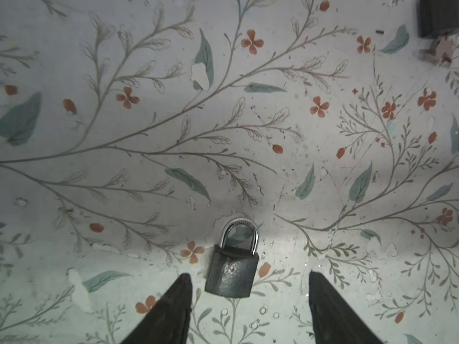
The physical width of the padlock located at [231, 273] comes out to 3 centimeters.
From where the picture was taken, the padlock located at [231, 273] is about 13 centimeters away.
